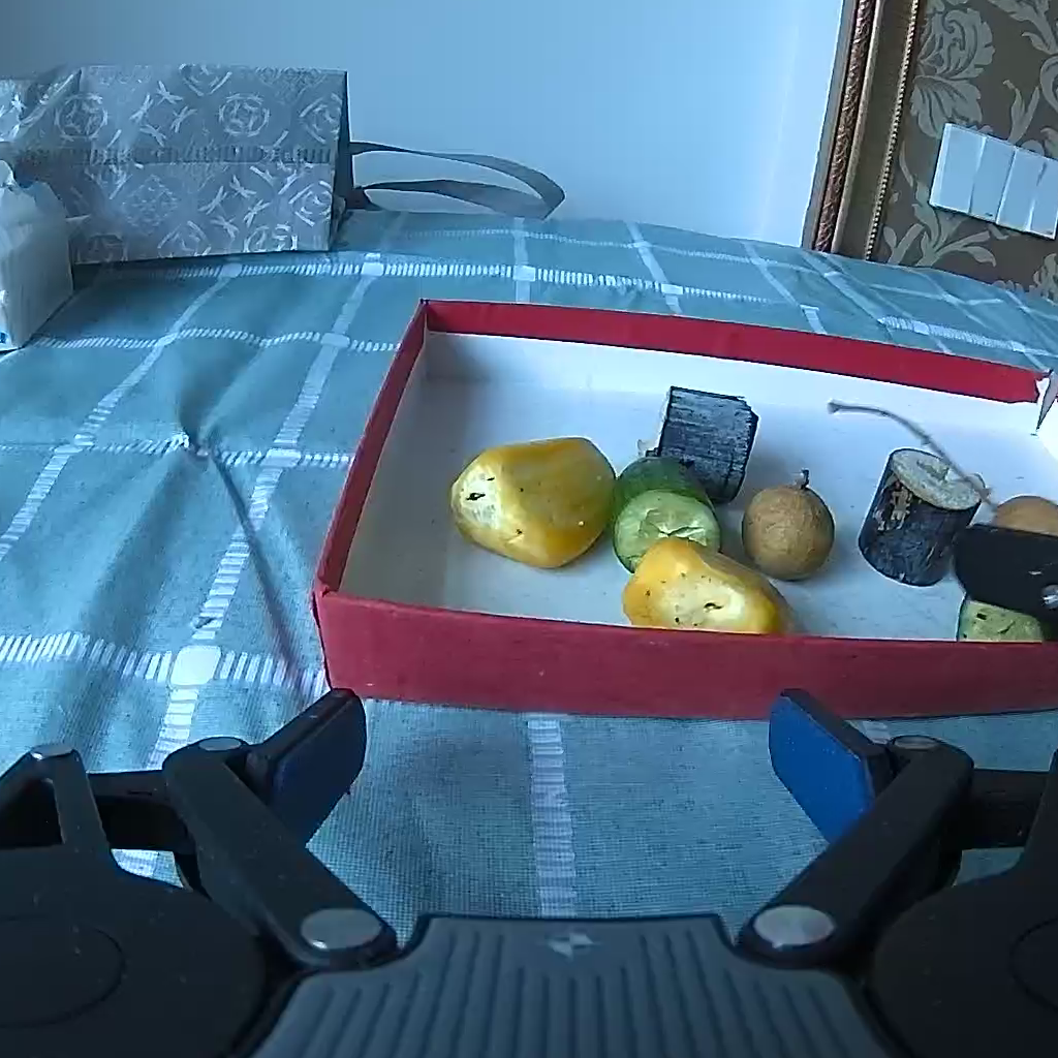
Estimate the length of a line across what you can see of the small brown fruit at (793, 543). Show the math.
True span: about 2.9 cm
Endpoints: (767, 489), (809, 574)
Apparent span = sqrt((809 - 767)^2 + (574 - 489)^2) = 95 px
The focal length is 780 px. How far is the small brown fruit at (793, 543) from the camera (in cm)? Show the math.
Depth = focal length * true span / apparent span = 780 * 2.9 / 95 = 23.8 cm
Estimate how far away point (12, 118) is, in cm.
34.4
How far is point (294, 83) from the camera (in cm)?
39.0
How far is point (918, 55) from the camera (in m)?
0.592
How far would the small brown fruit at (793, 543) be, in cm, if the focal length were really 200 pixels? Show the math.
Depth = focal length * true span / apparent span = 200 * 2.9 / 95 = 6.1 cm
